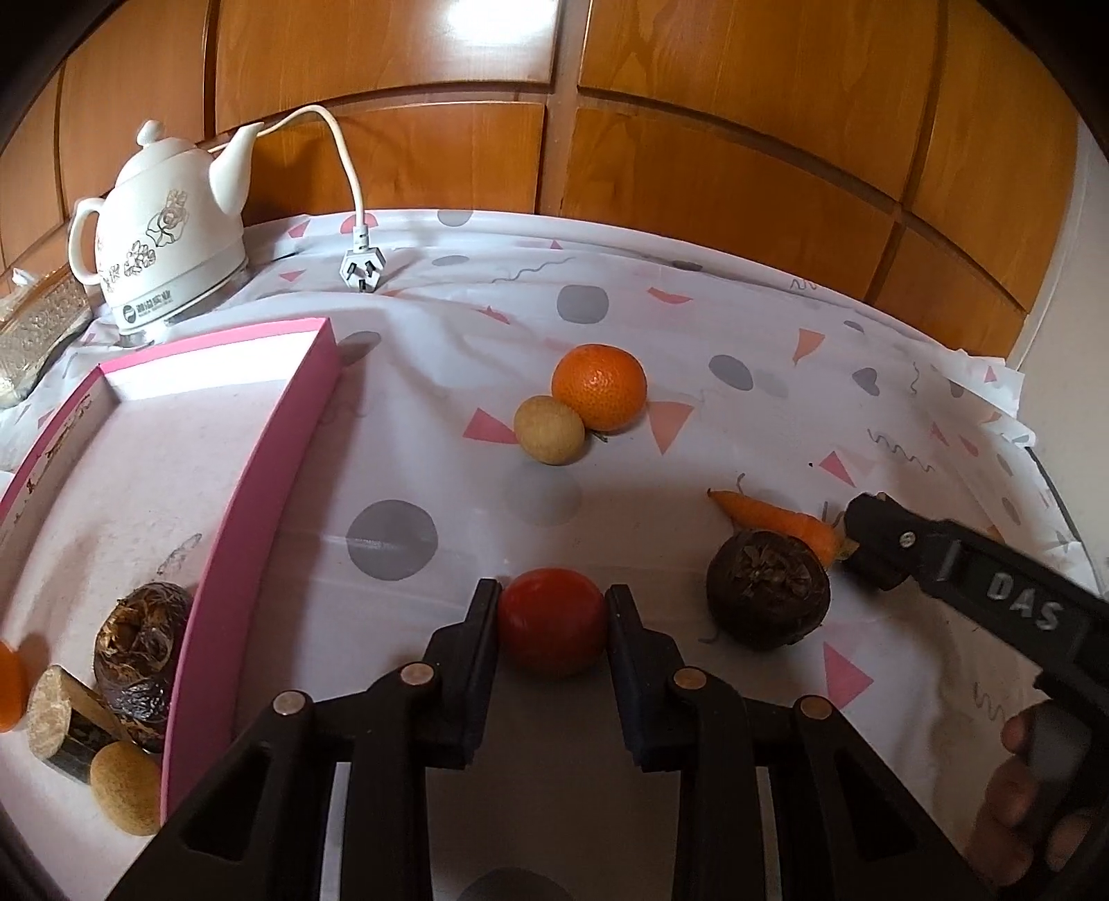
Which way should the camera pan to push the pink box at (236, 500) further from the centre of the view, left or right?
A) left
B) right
B) right
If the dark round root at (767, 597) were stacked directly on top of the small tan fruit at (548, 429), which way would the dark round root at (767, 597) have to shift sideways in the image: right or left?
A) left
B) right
A) left
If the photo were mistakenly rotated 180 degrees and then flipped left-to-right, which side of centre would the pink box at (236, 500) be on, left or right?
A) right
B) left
B) left
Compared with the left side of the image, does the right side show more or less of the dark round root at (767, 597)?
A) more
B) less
A) more
